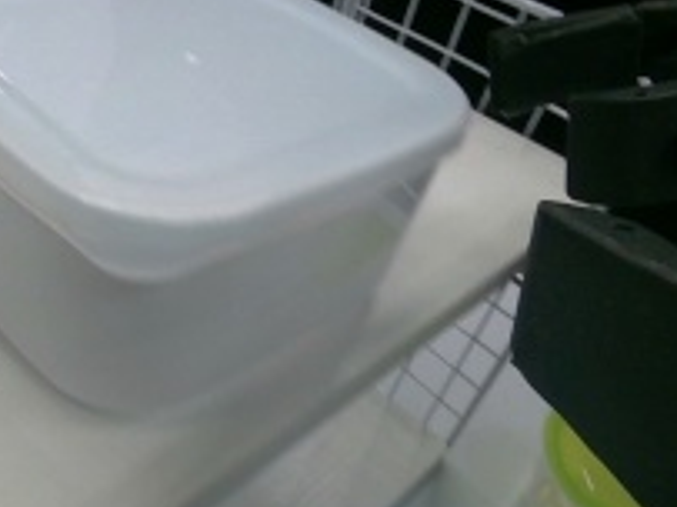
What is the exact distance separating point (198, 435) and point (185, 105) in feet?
0.249

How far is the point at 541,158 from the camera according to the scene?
335 mm

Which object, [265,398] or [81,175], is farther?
[265,398]

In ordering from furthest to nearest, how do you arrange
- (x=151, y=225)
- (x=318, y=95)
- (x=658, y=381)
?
(x=318, y=95) → (x=151, y=225) → (x=658, y=381)

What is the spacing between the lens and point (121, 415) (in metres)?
0.163

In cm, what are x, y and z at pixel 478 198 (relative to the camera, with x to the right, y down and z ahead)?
(5.1, -2.1, 29.1)

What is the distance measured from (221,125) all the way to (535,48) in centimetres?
9.9

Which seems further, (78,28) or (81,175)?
(78,28)

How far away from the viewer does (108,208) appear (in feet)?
0.391

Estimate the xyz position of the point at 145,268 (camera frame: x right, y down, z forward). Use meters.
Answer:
(-0.034, 0.003, 0.125)

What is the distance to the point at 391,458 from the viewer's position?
41.8 centimetres

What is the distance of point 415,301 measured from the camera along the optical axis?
8.98 inches

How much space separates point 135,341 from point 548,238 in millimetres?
82

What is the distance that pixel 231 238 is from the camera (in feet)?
0.429

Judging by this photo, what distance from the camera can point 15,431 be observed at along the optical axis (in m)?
0.150

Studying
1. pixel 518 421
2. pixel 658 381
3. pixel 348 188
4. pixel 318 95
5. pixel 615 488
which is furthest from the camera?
pixel 518 421

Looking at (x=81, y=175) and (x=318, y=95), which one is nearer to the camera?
(x=81, y=175)

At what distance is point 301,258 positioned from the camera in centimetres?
16.6

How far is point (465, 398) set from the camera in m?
0.497

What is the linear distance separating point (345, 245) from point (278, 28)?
0.228 ft

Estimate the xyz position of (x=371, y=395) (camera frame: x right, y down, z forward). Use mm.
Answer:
(18, 87, 454)

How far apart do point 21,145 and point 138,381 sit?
0.057 meters

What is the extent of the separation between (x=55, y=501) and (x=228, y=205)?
0.072m
